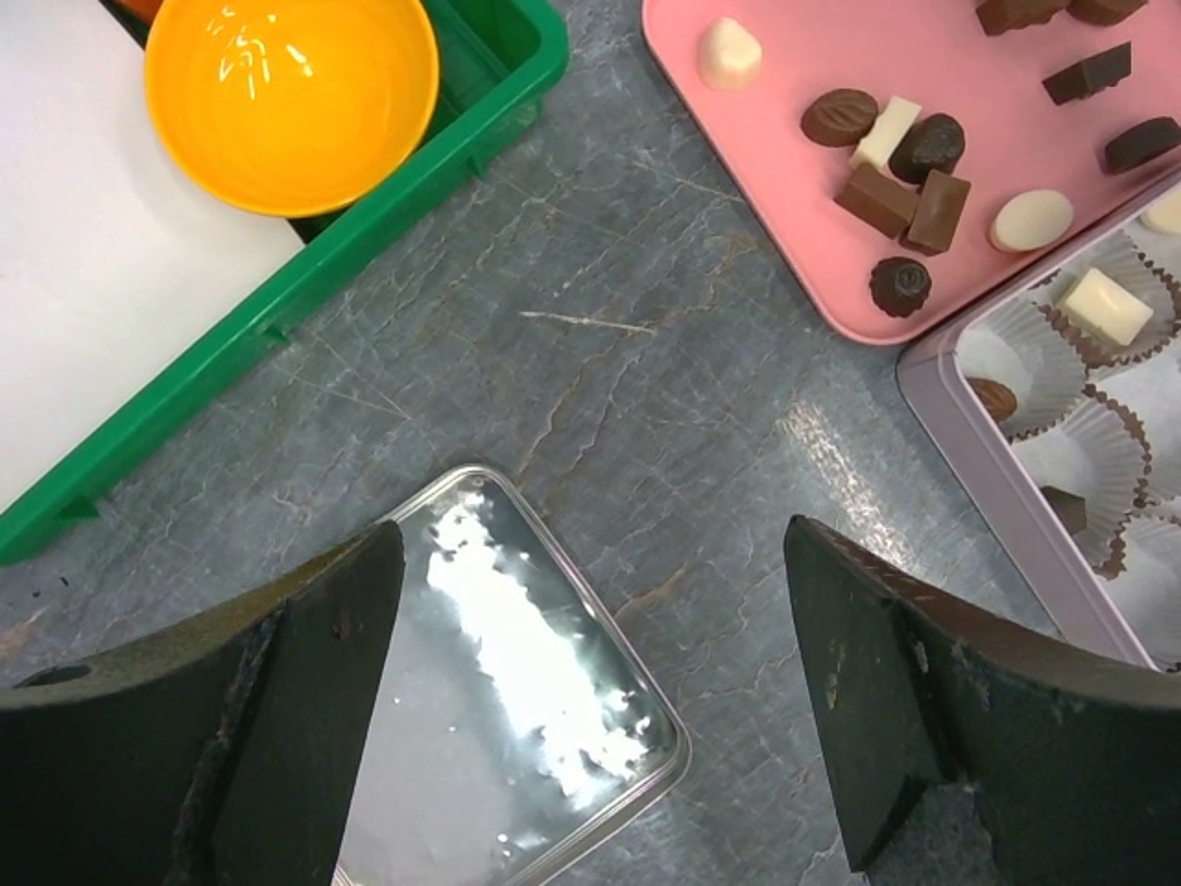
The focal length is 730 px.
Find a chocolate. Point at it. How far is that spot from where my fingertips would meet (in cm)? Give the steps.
Where the fingertips would meet: at (592, 535), depth ≈ 14.9 cm
Chocolate: at (932, 146), depth ≈ 34.4 cm
Ahead = object depth − fingertip depth = 34.4 − 14.9 = 19.5 cm
Right of the fingertips ≈ 16.1 cm
Down from the fingertips ≈ -16.1 cm
Total distance = √(ahead² + right² + down²) = √(19.5² + 16.1² + (-16.1)²) = 30.0 cm
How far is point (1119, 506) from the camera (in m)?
0.324
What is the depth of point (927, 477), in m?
0.358
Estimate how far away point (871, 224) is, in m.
0.355
